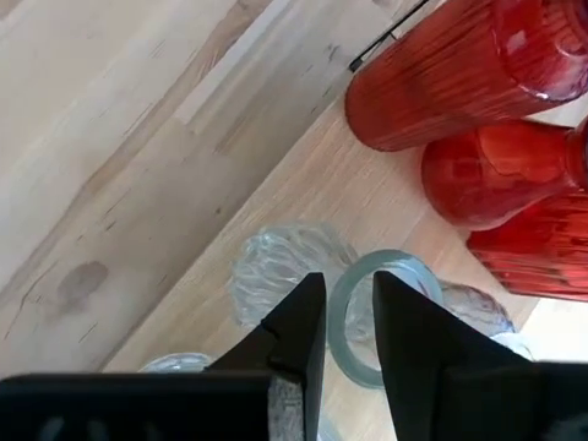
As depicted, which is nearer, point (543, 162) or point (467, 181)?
point (543, 162)

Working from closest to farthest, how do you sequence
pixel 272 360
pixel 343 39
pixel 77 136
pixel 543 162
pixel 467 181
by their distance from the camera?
1. pixel 272 360
2. pixel 543 162
3. pixel 467 181
4. pixel 77 136
5. pixel 343 39

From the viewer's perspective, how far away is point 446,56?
13.9cm

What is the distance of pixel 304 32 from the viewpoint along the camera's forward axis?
0.263m

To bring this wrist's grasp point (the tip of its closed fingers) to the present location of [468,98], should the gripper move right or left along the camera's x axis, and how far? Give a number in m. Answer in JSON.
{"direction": "right", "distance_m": 0.047}

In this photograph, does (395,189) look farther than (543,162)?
Yes

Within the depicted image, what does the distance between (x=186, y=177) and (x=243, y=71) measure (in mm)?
76

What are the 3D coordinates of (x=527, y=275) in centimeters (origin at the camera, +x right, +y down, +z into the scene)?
(13.5, 3.2, 22.3)

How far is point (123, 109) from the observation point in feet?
0.767

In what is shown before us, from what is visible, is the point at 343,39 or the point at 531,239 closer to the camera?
the point at 531,239

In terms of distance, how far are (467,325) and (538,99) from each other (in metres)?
0.090

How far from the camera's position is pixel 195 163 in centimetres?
24.5

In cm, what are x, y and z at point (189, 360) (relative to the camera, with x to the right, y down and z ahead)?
(-5.2, 7.1, 20.2)

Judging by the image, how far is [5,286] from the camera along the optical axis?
21.9cm

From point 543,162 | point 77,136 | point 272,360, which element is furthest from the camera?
point 77,136

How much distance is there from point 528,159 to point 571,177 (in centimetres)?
2.2

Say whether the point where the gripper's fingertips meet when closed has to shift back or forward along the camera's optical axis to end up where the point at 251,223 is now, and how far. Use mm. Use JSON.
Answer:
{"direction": "forward", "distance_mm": 102}

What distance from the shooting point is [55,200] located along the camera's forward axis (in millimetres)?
225

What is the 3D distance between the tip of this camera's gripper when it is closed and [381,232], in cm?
12.7

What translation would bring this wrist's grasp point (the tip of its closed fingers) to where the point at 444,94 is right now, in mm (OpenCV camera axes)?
(41, -66, 39)

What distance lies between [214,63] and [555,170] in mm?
196

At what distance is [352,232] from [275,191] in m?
0.050

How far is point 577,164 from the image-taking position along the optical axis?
14.6cm

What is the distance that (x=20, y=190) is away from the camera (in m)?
0.220

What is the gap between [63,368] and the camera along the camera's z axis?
0.745ft

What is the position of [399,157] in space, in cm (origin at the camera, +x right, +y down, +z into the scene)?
(6.3, -3.7, 23.2)

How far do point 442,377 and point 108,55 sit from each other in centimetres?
24.5
